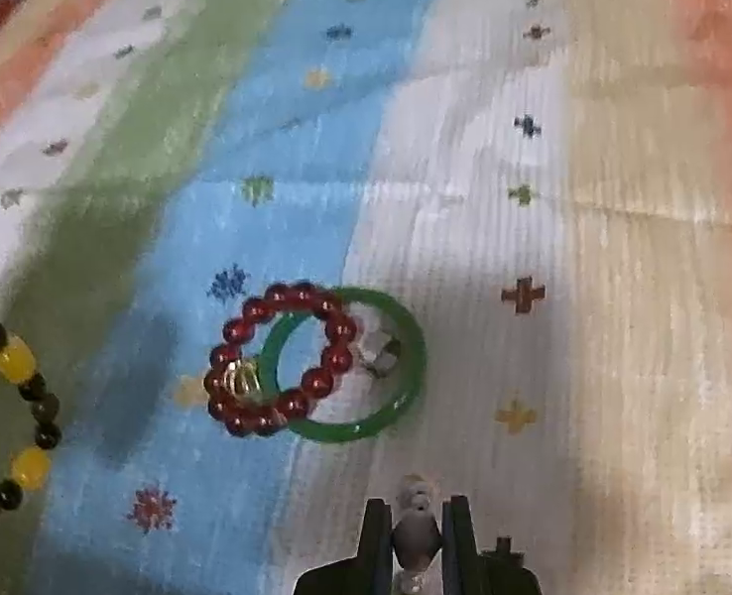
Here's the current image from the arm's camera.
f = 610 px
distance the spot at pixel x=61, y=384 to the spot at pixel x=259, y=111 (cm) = 20.8
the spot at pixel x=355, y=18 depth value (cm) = 43.4
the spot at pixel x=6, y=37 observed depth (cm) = 56.8
